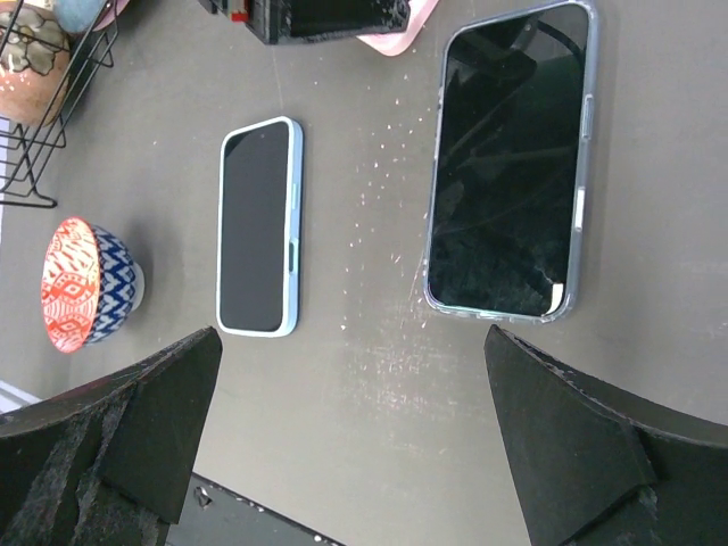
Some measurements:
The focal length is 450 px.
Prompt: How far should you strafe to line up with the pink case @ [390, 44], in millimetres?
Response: right by 20 millimetres

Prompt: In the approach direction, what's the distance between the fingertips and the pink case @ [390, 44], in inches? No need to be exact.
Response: 8 inches

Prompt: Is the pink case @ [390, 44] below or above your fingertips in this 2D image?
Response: above

